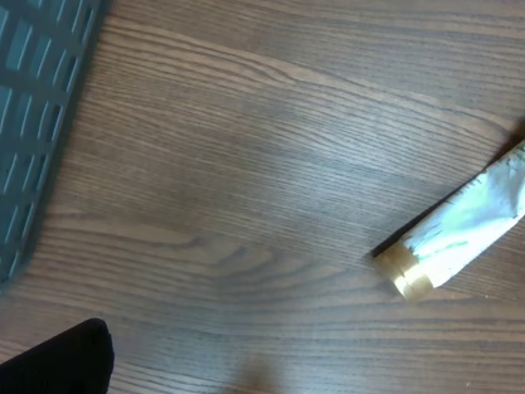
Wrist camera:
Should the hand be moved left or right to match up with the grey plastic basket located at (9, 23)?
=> Left.
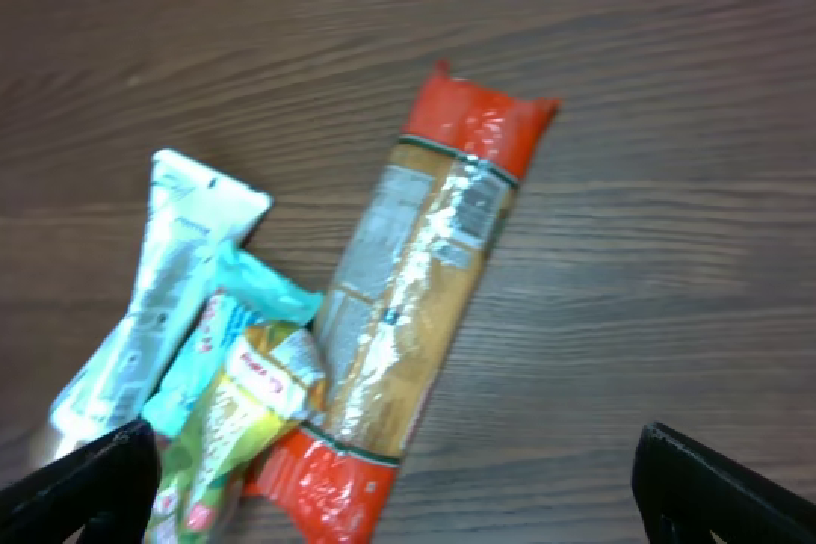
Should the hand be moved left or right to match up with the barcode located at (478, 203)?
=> Right.
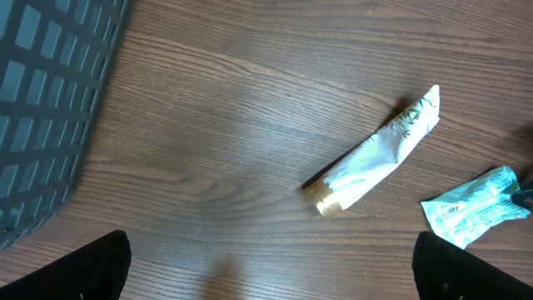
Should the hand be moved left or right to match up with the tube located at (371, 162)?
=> Right.
